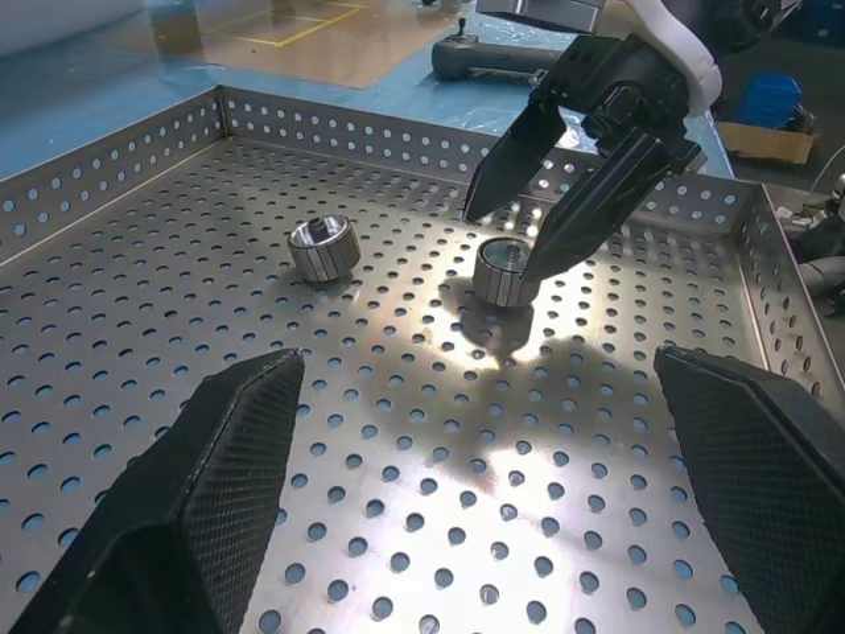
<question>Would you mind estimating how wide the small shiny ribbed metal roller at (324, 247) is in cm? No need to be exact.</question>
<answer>My estimate is 3 cm.</answer>
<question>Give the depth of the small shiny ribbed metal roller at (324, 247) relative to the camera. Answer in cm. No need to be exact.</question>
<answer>Roughly 26 cm from the viewpoint.</answer>
